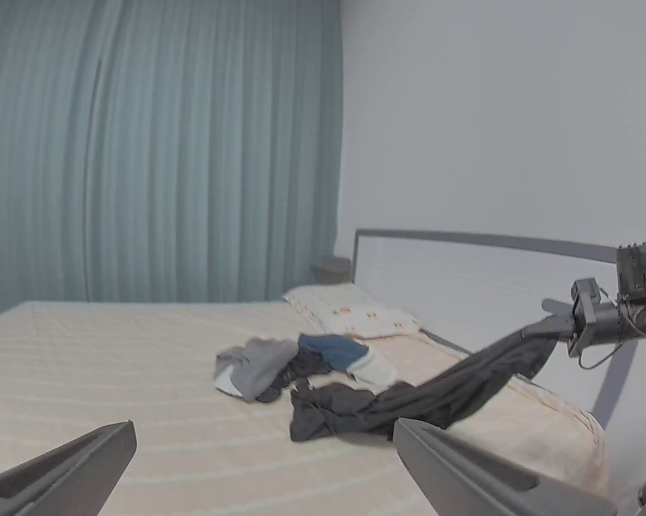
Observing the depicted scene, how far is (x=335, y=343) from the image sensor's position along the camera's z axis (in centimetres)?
81.3

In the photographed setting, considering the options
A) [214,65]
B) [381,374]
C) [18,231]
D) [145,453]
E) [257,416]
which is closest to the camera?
[145,453]

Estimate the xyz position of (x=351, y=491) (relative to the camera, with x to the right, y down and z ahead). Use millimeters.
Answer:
(64, 376, 376)

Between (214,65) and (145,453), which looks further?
(214,65)

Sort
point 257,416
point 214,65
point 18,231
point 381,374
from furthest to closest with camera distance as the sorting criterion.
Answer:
point 214,65 > point 18,231 > point 381,374 > point 257,416

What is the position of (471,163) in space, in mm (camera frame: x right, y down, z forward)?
(586, -369, 1054)

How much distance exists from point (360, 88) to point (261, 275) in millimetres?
1438

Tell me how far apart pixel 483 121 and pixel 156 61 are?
1858mm

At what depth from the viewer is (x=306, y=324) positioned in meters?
1.242

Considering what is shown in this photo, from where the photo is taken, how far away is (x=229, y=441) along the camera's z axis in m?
0.457

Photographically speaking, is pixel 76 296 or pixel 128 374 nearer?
pixel 128 374

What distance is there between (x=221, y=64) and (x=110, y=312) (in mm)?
1703

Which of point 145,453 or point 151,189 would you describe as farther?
point 151,189

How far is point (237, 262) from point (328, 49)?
175.9 cm

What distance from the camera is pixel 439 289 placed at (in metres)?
1.164

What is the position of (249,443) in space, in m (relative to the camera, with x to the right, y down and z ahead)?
(-0.129, 0.358, 0.461)

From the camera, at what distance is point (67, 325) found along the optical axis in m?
0.833

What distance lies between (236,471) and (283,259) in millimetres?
1650

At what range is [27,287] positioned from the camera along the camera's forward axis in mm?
1164

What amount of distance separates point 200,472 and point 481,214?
114.3 centimetres

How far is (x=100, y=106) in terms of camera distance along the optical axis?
130.2cm

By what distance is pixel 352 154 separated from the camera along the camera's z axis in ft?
6.282

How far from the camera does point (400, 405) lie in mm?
480
